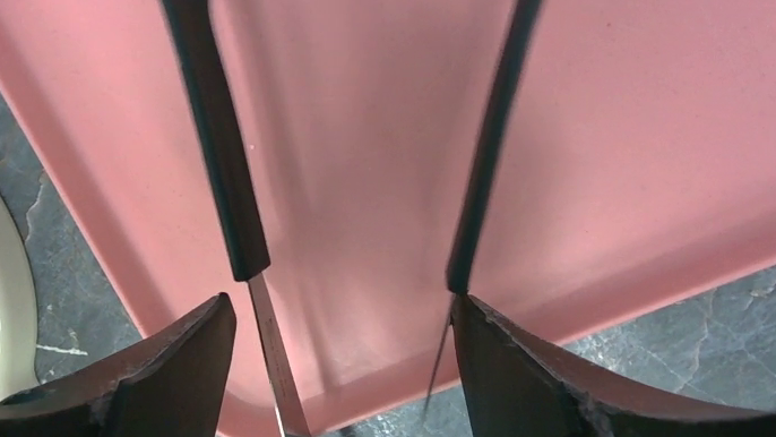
Do we move right or left to line up with the pink tray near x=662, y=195? right
How far ahead, along the approach direction, is the pink tray from the gripper fingers in centimeters? ~2.0 centimetres
